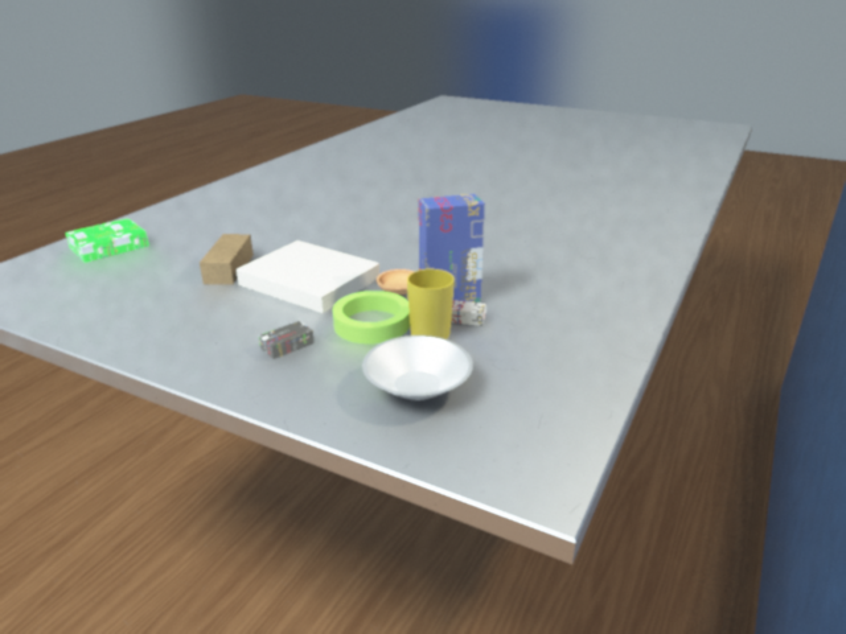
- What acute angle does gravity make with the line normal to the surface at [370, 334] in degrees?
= 89
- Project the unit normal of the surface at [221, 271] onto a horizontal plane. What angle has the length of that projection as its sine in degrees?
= 90
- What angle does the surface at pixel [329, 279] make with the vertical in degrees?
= 90
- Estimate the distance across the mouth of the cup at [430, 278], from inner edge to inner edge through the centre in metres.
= 0.055
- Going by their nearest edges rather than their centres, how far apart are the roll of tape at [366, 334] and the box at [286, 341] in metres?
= 0.035
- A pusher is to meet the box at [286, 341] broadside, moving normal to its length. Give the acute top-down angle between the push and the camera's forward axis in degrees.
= 41
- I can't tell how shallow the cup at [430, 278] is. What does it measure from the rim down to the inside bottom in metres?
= 0.075
